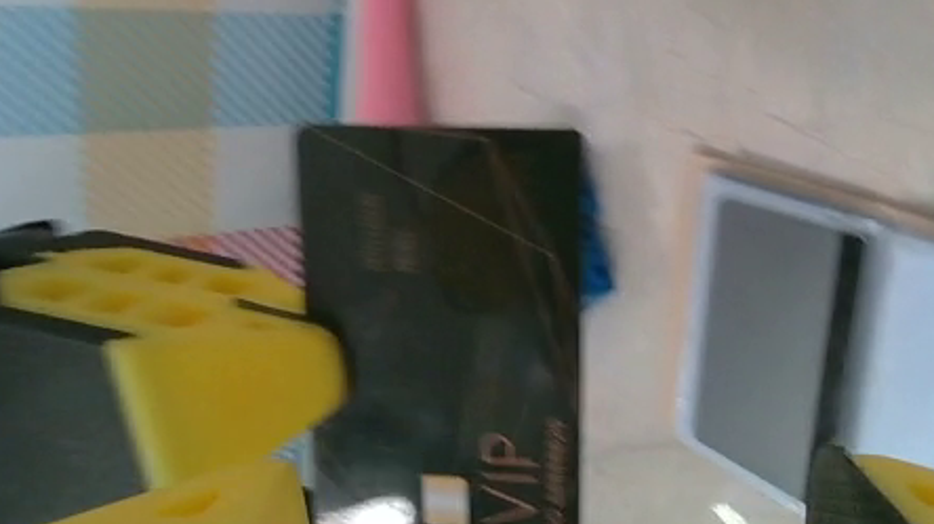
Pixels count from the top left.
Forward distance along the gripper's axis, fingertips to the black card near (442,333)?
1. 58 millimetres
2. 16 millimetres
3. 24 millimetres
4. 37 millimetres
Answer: 1.
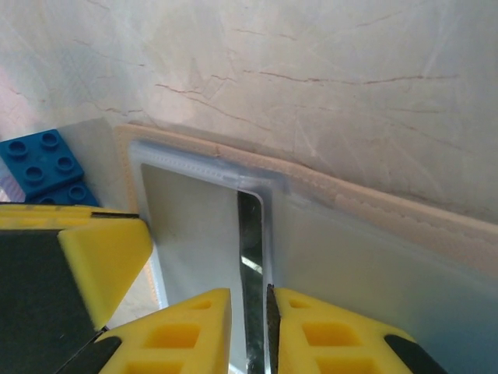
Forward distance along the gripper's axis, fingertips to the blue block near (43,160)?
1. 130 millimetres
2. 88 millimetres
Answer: 2.
